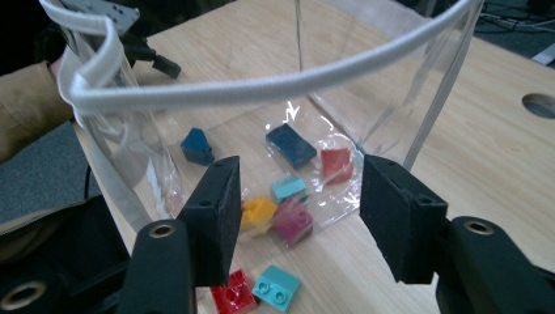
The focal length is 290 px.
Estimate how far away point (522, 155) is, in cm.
33.1
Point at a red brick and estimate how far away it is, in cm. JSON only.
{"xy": [233, 296], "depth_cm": 24.9}
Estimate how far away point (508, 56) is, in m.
0.436
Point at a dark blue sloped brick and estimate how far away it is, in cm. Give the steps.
Pixel: (198, 147)
Edges: (189, 132), (203, 165)
Size in the image = sqrt((203 - 189)^2 + (165 - 132)^2) = 36 px
True size ≈ 4.2 cm
Distance from the camera = focal length * true size / size in the image = 290 * 4.2 / 36 = 33.8 cm
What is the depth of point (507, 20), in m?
1.607
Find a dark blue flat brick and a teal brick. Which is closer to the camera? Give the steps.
Dark blue flat brick: pixel (292, 145), depth ≈ 34.2 cm
Teal brick: pixel (275, 287), depth ≈ 23.6 cm
Comparison: 23.6 < 34.2
Closer: teal brick
